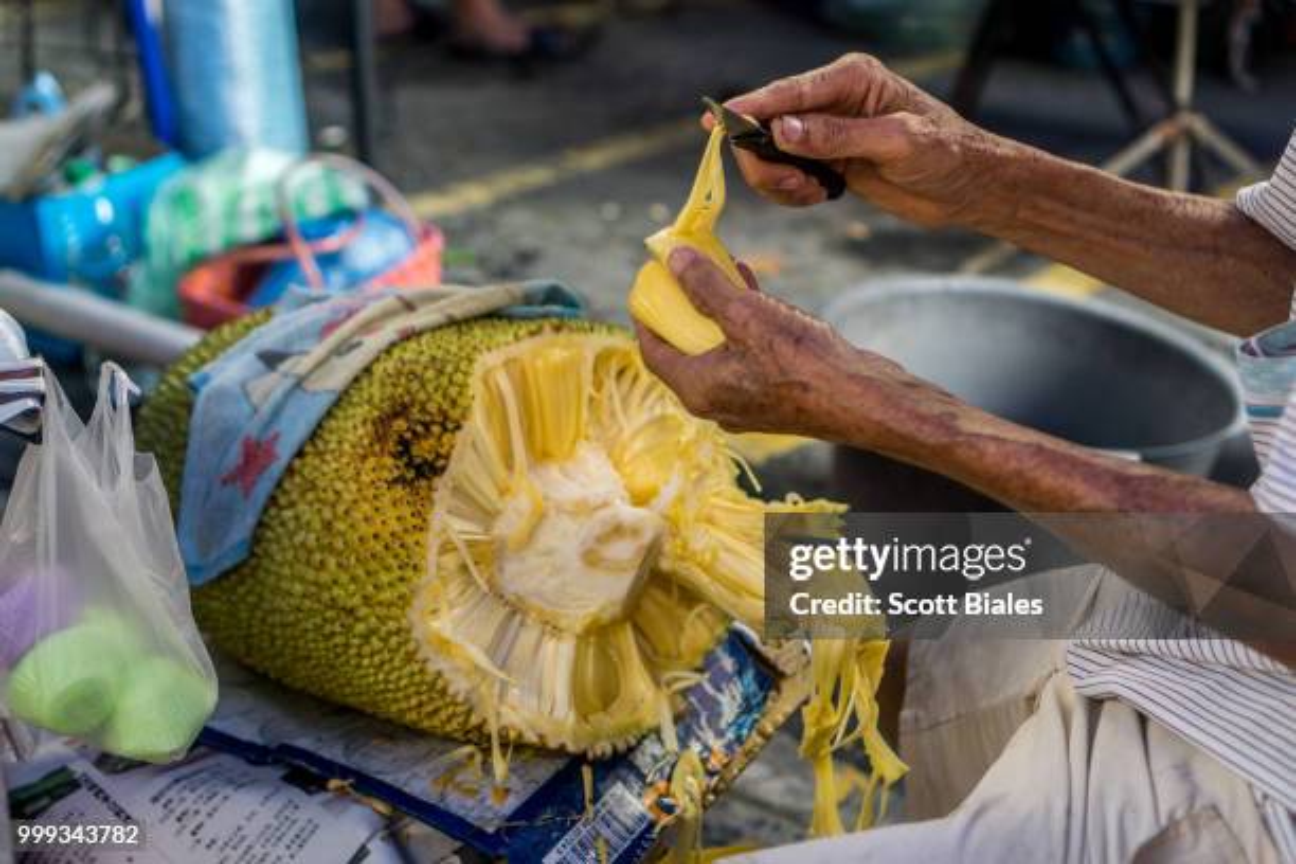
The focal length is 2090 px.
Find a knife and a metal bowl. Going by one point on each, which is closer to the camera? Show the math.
Knife: pixel (769, 149), depth ≈ 121.7 cm
Metal bowl: pixel (1036, 375), depth ≈ 175.9 cm
Depths: 121.7 < 175.9
Closer to the camera: knife
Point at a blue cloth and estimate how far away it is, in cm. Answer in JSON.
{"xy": [301, 397], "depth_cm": 122.3}
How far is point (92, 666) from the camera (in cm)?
104.3
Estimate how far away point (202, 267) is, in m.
1.918
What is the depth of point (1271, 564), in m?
1.009
